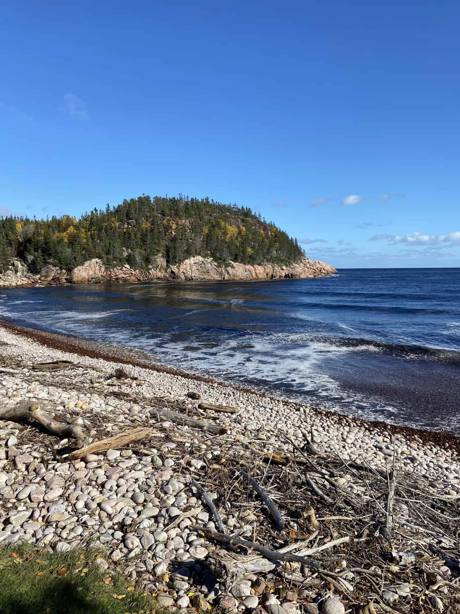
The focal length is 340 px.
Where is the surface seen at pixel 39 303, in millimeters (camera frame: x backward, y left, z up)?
(-48750, 27236, 520)

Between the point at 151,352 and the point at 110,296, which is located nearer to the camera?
the point at 151,352

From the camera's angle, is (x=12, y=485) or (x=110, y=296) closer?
(x=12, y=485)

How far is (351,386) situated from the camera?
1588 cm

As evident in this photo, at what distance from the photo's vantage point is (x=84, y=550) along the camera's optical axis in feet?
15.3

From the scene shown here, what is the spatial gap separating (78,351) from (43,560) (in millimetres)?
18598

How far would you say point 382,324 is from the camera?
106ft

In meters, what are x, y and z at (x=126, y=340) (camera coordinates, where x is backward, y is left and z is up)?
(-25.36, 7.67, -2.52)

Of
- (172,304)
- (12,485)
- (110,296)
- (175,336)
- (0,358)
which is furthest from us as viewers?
(110,296)

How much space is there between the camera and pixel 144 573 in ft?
14.5

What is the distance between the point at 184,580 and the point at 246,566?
81 centimetres

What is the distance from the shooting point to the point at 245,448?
26.2ft

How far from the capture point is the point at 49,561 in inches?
170

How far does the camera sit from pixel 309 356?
2105 cm

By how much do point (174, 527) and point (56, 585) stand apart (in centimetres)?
177

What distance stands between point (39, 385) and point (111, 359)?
8309 mm

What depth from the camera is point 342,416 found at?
1236cm

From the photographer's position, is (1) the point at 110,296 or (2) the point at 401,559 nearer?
(2) the point at 401,559

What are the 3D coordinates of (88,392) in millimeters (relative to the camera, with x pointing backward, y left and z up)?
(-11438, 4733, -2871)

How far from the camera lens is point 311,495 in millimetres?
6195

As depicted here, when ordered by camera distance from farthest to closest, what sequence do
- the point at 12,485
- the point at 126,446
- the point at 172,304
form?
the point at 172,304
the point at 126,446
the point at 12,485

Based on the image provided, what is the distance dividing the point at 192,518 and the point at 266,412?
670 cm

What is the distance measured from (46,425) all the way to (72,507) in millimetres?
2736
